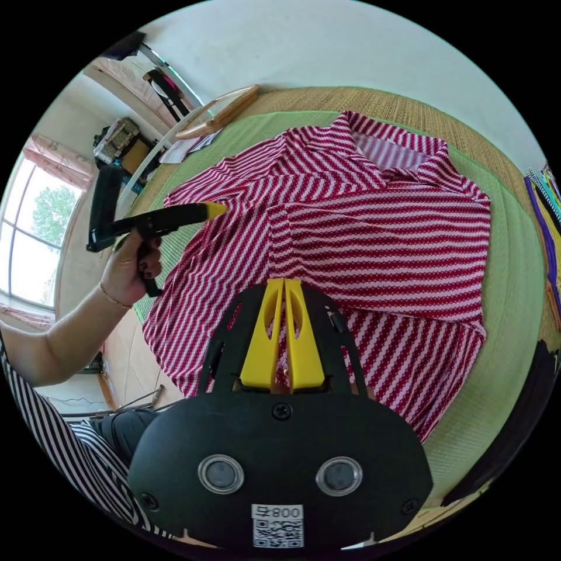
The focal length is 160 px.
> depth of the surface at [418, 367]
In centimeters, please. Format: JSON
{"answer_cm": 15.6}
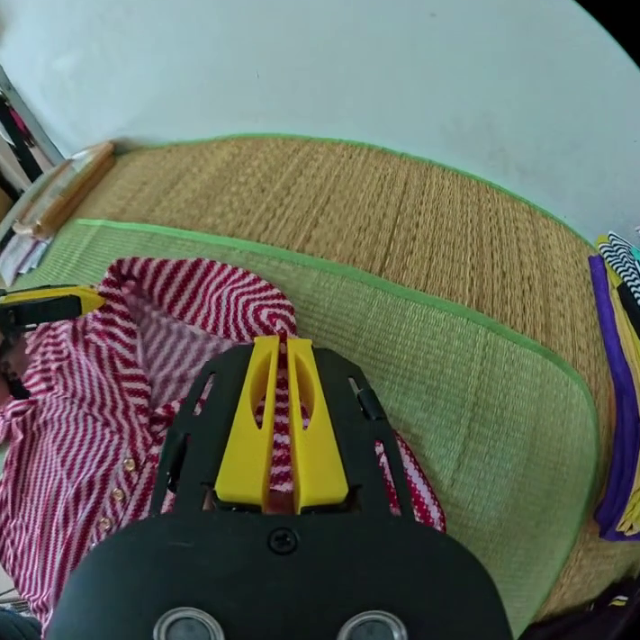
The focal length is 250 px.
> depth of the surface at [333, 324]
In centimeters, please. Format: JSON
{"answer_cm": 26.9}
